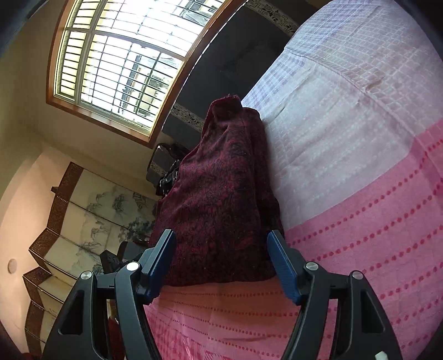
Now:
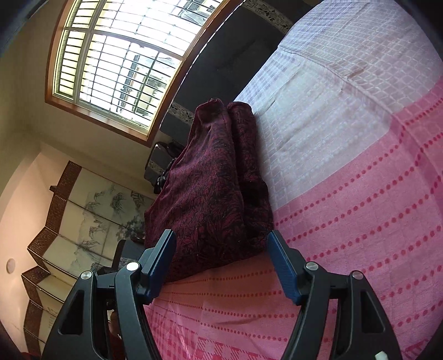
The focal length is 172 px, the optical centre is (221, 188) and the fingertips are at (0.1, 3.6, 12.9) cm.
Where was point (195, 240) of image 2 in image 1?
[204, 252]
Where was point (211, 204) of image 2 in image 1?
[225, 219]
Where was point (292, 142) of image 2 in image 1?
[306, 156]
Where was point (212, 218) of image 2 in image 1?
[225, 235]
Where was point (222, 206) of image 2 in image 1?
[238, 226]
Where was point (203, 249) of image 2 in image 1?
[212, 263]
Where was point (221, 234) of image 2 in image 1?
[234, 255]
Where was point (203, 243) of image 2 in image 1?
[213, 259]
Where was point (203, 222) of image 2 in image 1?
[215, 238]
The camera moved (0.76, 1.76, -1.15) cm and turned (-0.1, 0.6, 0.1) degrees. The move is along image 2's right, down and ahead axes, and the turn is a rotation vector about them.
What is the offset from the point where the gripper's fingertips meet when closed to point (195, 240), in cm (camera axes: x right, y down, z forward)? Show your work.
Same point in image 1: (204, 252)
Lens distortion: too large to triangulate
Depth by eye ≈ 17.2 cm
Right of the camera ≈ -2.7 cm
Down from the camera ≈ 5.4 cm
From the fingertips = (right, down, depth) − fingertips = (-2.7, 5.4, 17.2) − (0.1, 3.6, 12.9) = (-2.8, 1.8, 4.3) cm
If I closed now, would that point be between the fingertips? no
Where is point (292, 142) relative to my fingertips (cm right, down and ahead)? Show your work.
Same point in image 1: (306, 156)
Lens distortion: too large to triangulate
Depth by eye ≈ 17.6 cm
Right of the camera ≈ 8.0 cm
Down from the camera ≈ -5.2 cm
From the fingertips = (right, down, depth) − fingertips = (8.0, -5.2, 17.6) − (0.1, 3.6, 12.9) = (7.9, -8.8, 4.7) cm
If I closed now, would that point be between the fingertips? no
